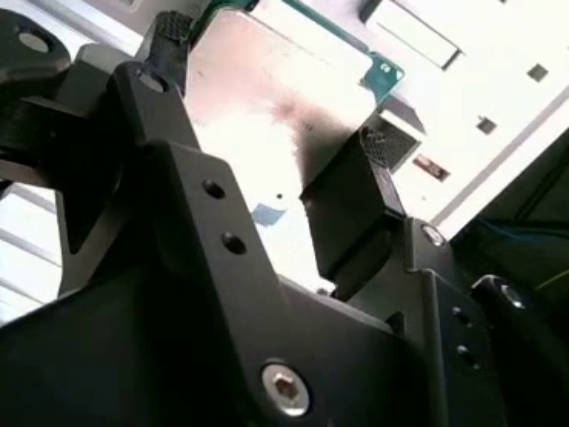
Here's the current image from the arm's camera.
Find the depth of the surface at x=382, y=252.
About 5.3 inches

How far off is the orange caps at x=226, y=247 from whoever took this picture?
No orange caps visible

